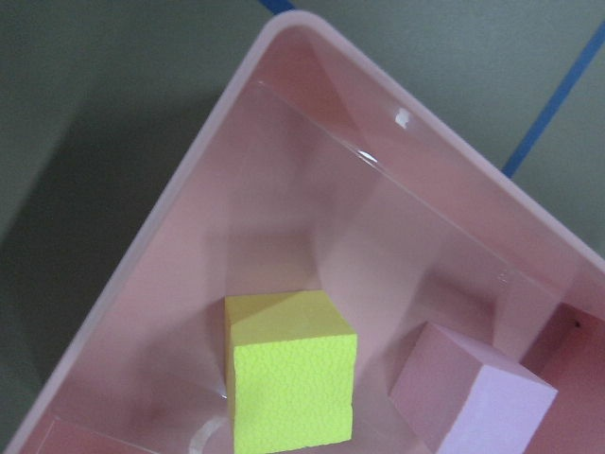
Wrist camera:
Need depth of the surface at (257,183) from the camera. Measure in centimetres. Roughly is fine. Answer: about 25 cm
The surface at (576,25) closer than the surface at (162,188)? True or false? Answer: false
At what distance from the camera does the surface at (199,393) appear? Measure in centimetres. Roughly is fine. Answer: about 27 cm
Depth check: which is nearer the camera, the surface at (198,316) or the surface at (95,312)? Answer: the surface at (95,312)
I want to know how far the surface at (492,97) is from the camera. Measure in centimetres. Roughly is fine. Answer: about 28 cm
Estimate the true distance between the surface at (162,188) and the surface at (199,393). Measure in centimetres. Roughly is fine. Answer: about 13 cm
